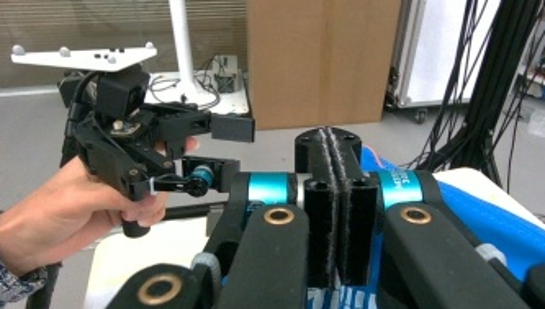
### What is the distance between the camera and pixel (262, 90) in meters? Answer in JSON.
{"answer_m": 1.9}

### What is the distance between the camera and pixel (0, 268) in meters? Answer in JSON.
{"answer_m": 0.3}

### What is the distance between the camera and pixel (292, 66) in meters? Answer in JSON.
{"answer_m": 1.8}

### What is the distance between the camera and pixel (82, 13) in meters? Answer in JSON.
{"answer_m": 2.3}

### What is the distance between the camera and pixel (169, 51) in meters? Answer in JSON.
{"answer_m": 2.5}

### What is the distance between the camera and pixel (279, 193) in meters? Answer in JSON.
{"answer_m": 0.1}

